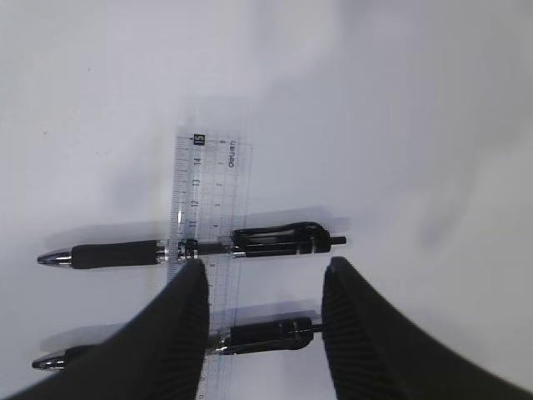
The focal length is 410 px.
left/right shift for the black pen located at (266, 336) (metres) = right by 0.002
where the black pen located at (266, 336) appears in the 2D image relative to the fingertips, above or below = below
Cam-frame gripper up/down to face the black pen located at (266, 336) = down
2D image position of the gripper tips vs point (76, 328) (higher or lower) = higher
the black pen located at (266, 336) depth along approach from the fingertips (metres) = 0.059
